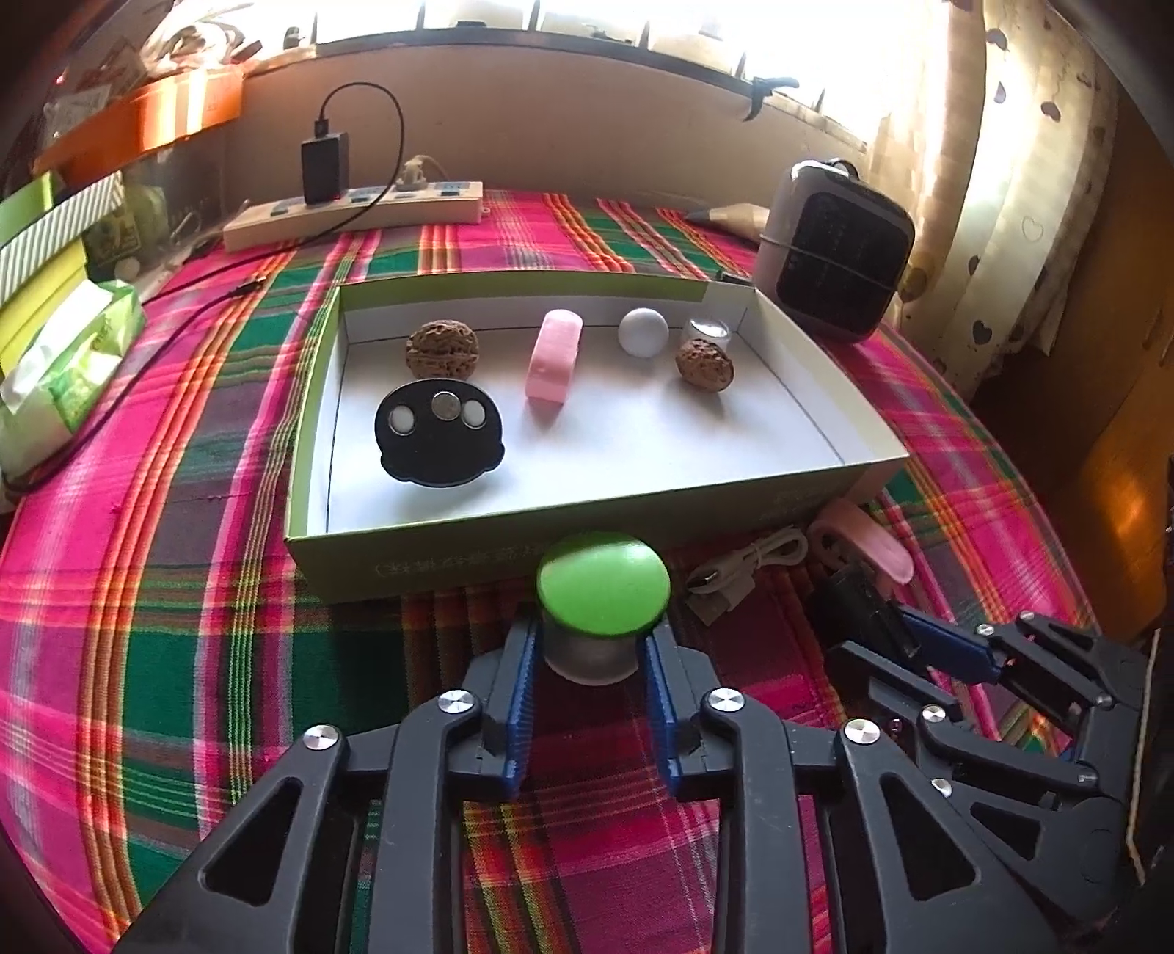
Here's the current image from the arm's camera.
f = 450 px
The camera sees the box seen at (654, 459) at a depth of 7.3 inches.
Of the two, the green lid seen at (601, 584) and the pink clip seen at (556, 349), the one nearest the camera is the green lid.
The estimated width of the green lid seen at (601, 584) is 1.3 inches.
